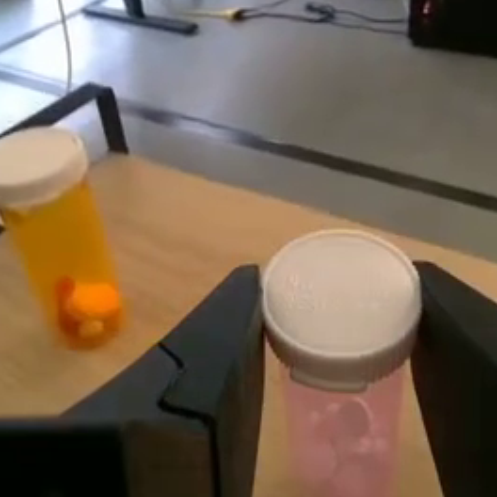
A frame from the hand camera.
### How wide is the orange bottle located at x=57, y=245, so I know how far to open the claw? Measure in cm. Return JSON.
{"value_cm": 2.3}

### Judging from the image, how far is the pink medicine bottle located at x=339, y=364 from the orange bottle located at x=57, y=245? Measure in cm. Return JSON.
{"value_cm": 9.9}

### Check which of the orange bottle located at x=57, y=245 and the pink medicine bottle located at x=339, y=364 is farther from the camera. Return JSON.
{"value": "orange bottle"}

